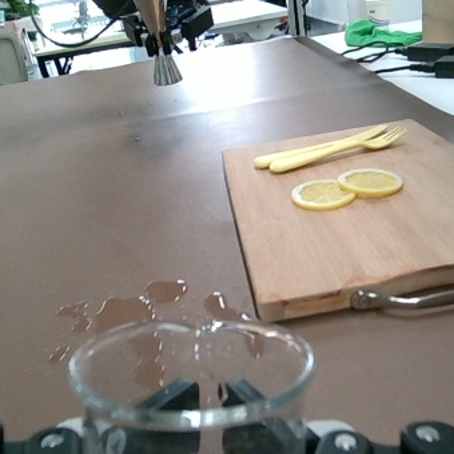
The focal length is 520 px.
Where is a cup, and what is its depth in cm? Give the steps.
Location: (195, 429)
Opposite edges: (84, 423), (303, 423)
Span in pixels = 303 − 84 = 219 px
Physical span ≈ 4.9 cm
Depth = focal length × physical span ÷ span in pixels = 520 × 4.9 ÷ 219 = 11.6 cm
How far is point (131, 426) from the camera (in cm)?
11.2
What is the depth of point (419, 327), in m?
0.316
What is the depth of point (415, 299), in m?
0.333
